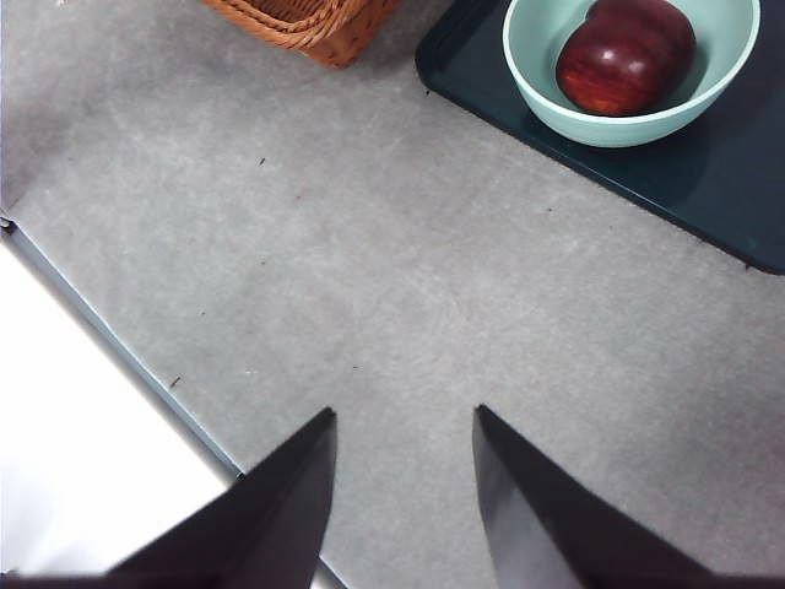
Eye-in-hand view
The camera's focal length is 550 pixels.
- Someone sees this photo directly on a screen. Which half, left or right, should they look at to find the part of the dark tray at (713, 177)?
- right
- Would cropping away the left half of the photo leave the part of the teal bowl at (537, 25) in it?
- yes
